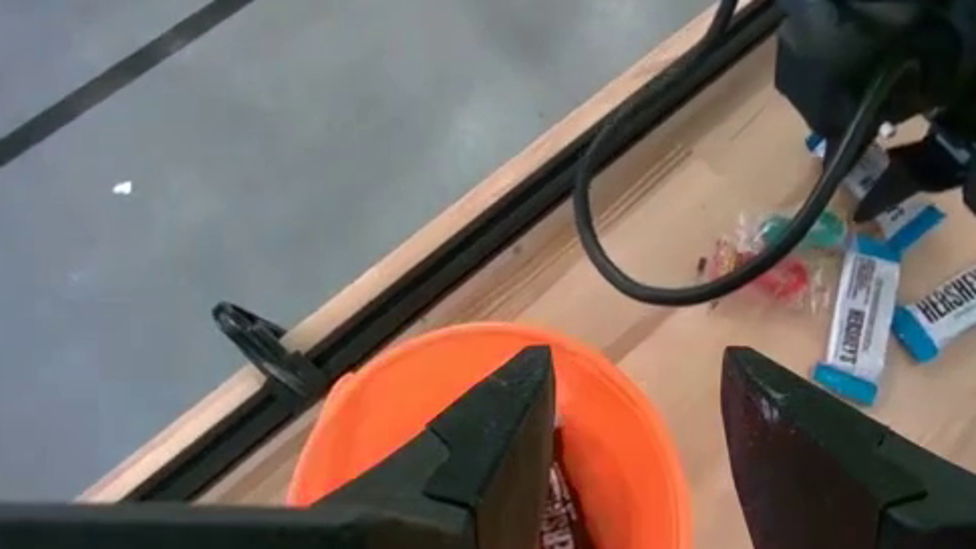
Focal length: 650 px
Question: How far does the orange plastic cup at (387, 399) sit from the gripper fingertips? (in cm) A rough figure will do.
Answer: 18 cm

